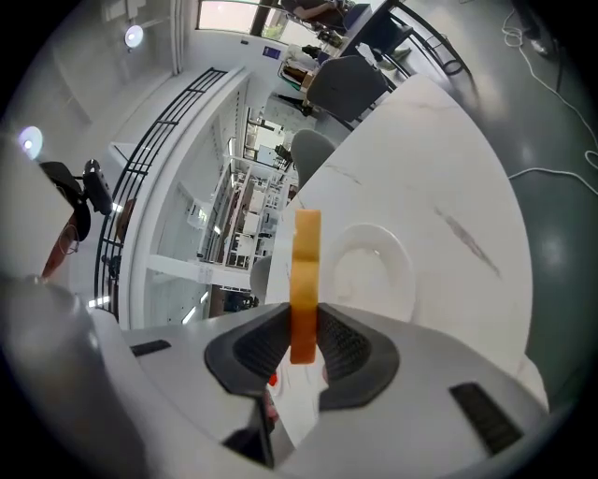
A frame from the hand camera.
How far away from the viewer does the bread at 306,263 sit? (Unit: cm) Looks like 10cm.
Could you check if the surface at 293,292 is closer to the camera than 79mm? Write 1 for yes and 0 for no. 0
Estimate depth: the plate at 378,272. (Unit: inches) Roughly 5in from the viewpoint.
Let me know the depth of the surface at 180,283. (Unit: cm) The surface at 180,283 sits about 320cm away.
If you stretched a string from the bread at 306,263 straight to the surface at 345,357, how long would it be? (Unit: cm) The distance is about 7cm.
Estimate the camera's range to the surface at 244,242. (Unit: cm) Depth: 223cm.
